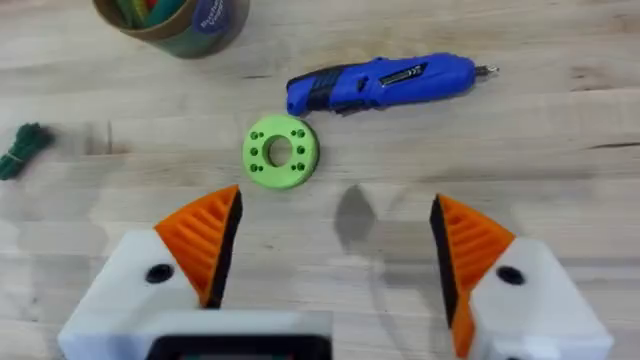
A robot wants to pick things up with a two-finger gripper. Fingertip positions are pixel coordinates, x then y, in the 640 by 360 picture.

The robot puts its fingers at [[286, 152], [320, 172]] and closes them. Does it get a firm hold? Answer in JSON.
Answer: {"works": true}

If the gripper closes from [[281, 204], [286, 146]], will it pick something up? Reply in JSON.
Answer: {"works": true}

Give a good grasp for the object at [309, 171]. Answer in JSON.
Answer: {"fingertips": [[280, 156], [329, 153]]}

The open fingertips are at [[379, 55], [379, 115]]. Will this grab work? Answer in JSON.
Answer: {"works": true}

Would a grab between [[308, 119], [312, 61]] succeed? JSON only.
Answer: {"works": false, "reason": "off_balance"}

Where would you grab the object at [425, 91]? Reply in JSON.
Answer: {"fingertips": [[373, 54], [378, 118]]}

